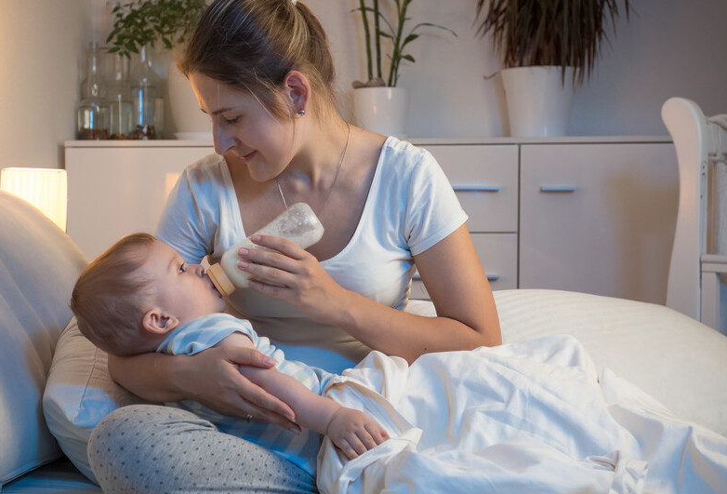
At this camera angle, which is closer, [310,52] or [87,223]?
[310,52]

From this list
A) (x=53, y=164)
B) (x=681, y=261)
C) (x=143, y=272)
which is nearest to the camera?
(x=143, y=272)

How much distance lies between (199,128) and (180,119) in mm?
81

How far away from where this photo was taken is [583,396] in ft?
3.55

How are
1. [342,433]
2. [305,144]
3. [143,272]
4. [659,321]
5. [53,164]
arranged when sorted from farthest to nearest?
[53,164] > [659,321] > [305,144] > [143,272] > [342,433]

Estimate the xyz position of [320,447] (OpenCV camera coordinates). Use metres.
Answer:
(-0.06, 0.27, 1.09)

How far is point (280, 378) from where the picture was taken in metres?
1.09

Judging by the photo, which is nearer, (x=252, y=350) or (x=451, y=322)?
(x=252, y=350)

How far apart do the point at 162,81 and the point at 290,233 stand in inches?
87.0

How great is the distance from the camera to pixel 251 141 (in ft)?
4.36

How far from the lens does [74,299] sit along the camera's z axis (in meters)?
1.22

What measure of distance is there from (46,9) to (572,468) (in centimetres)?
263

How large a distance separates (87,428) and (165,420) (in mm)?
216

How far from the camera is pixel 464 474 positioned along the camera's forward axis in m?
0.88

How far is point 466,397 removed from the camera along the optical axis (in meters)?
1.08

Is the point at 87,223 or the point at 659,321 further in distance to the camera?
the point at 87,223

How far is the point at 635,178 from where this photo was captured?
2994mm

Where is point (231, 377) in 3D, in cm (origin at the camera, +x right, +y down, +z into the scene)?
(-18, 18, 110)

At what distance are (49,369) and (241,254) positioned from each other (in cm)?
38

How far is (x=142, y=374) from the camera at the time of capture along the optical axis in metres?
1.20

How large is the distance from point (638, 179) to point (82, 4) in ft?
7.31

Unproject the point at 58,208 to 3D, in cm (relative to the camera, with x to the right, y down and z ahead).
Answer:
(-90, -11, 236)

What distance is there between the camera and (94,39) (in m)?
3.37
